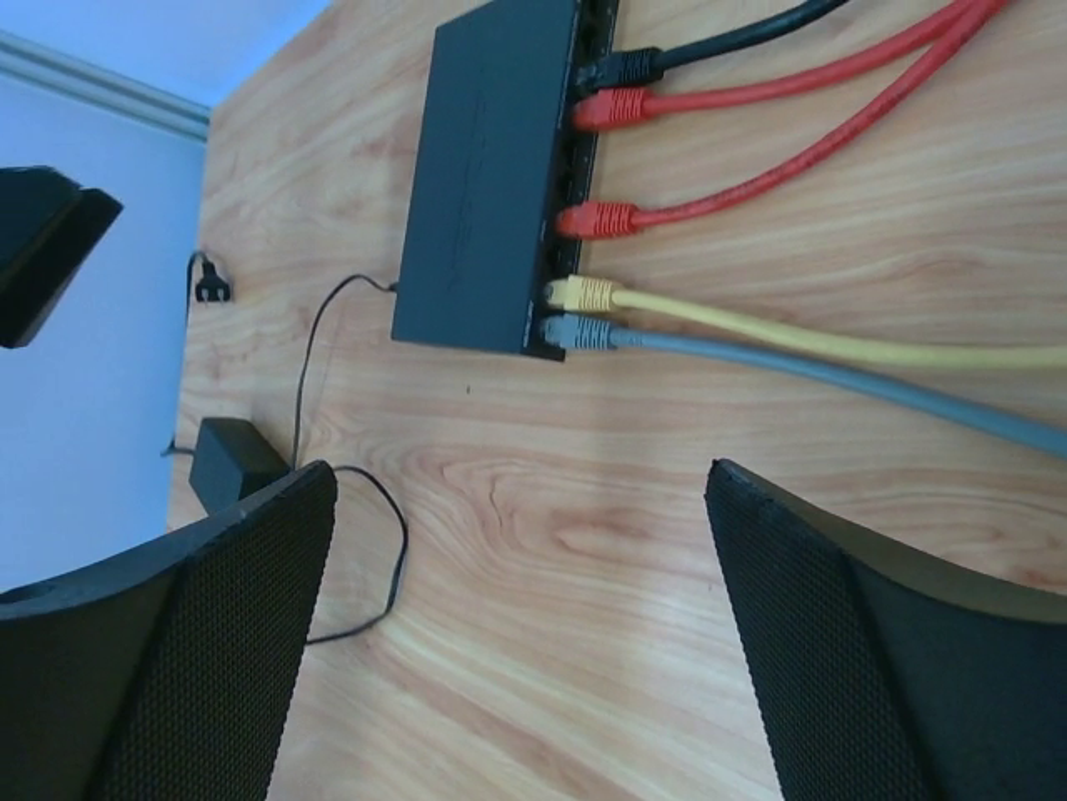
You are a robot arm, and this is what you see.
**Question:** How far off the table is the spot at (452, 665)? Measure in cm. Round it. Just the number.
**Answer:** 0

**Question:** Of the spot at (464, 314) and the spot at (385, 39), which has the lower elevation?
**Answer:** spot at (385, 39)

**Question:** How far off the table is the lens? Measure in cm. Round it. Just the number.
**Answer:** 20

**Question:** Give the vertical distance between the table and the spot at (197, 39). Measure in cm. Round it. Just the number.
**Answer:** 5

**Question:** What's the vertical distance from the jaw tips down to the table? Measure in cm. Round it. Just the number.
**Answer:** 9

